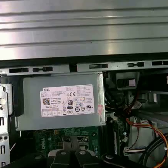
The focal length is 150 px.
* **the labelled box at pixel [61, 101] long side:** 0.12 m
* **gripper opening for the labelled box at pixel [61, 101]:** 0.08 m
* **camera depth of the labelled box at pixel [61, 101]:** 0.22 m
